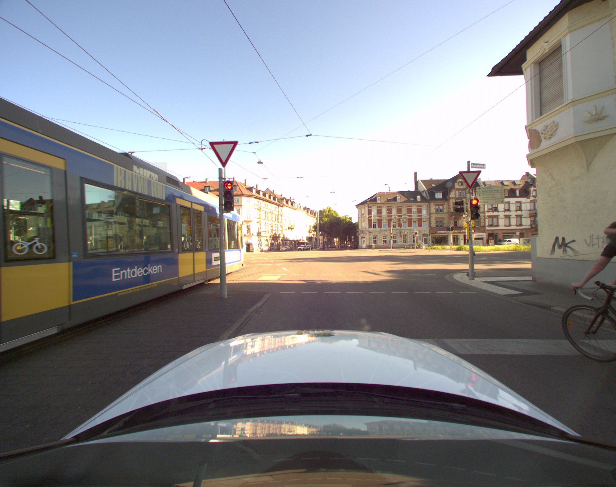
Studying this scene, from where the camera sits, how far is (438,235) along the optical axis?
57.2 metres

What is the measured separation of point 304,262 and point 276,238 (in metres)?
55.6

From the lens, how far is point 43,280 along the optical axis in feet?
9.96

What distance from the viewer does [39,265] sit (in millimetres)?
2996

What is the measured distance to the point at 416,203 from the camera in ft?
188

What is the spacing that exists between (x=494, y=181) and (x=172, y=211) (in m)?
75.1

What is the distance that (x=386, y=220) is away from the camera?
2266 inches

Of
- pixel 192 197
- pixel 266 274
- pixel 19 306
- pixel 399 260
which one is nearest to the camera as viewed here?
pixel 19 306

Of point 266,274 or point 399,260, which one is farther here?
point 399,260

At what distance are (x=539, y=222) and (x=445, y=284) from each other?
11.4 ft

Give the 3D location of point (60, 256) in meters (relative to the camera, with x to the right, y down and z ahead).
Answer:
(-3.55, 0.20, 3.25)

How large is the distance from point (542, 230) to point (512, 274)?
9.39ft

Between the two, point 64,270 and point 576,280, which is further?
point 64,270

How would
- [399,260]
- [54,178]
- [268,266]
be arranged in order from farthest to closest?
[399,260], [268,266], [54,178]

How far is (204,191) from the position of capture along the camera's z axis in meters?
8.64

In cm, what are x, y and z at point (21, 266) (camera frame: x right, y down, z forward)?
(-357, 29, 282)

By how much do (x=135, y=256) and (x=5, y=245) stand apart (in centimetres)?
201

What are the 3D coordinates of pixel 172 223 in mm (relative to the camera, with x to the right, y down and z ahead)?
(-3555, -460, 5843)

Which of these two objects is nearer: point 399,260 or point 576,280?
point 576,280

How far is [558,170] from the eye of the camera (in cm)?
680

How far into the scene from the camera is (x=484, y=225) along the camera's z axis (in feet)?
187

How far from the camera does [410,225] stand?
57.4 m

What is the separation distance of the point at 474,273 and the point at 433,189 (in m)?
55.5
